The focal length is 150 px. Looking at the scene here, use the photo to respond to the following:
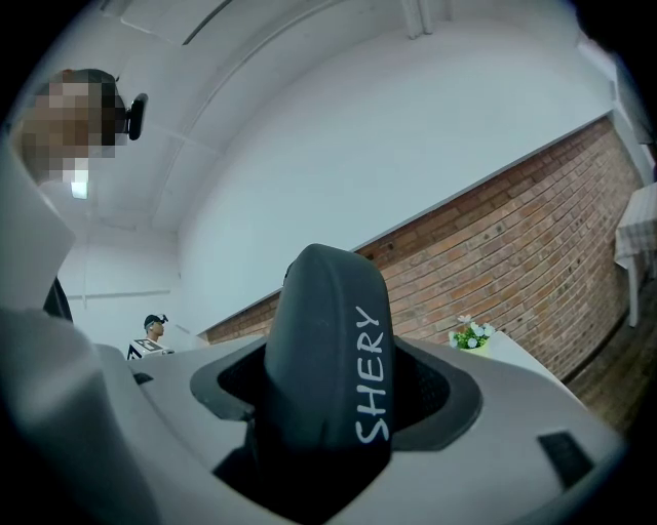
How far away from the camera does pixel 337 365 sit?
0.063 metres

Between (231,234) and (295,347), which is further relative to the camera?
(231,234)

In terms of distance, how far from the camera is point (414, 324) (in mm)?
701

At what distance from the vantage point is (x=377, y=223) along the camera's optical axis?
663 millimetres

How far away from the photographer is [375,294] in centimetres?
9.5

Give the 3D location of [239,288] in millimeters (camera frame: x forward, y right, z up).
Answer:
(1084, -683, -200)

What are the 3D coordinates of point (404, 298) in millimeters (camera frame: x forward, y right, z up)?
(730, 384, -185)

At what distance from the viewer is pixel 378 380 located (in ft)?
0.203

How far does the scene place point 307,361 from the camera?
0.065 meters

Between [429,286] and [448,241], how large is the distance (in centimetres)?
24.0

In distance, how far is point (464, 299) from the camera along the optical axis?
1.960ft

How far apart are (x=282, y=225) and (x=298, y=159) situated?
435 mm

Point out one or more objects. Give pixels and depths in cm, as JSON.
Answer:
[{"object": "case", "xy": [325, 339], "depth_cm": 7.0}]

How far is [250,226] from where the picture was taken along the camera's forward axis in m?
1.031

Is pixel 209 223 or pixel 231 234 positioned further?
pixel 209 223

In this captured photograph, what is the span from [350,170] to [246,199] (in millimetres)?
823

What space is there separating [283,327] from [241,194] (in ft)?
4.482

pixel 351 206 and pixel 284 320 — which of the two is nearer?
pixel 284 320
